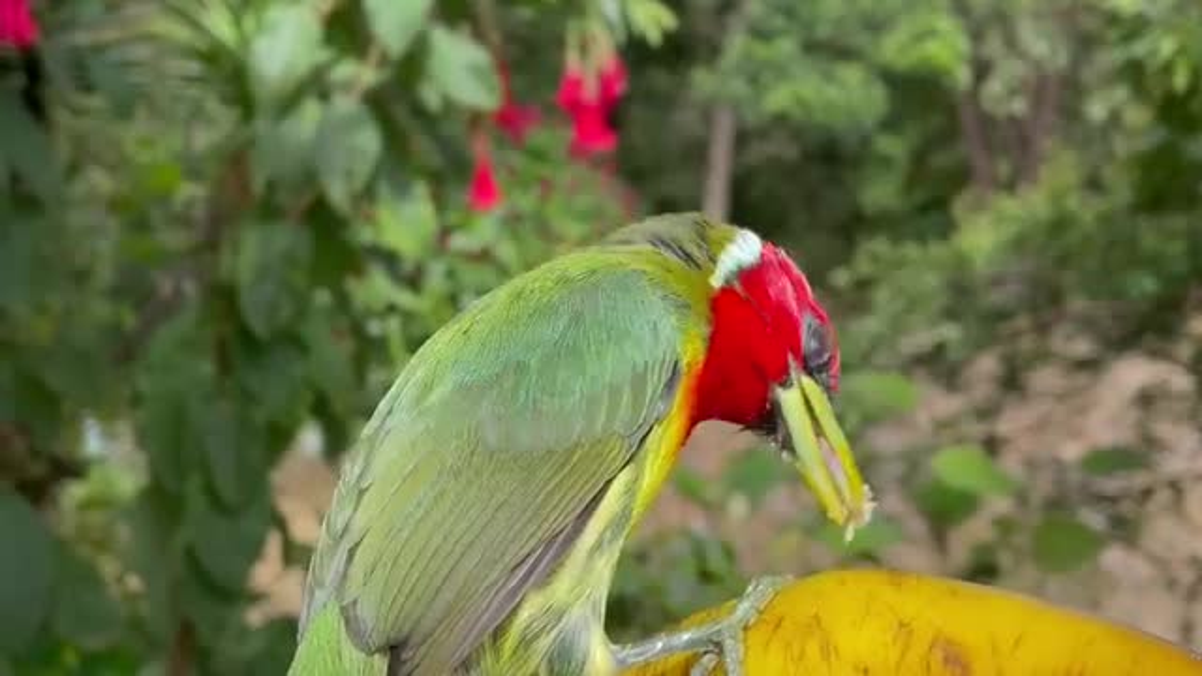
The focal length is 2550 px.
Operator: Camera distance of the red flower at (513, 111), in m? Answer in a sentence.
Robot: The camera is 1.32 meters from the red flower at (513, 111).
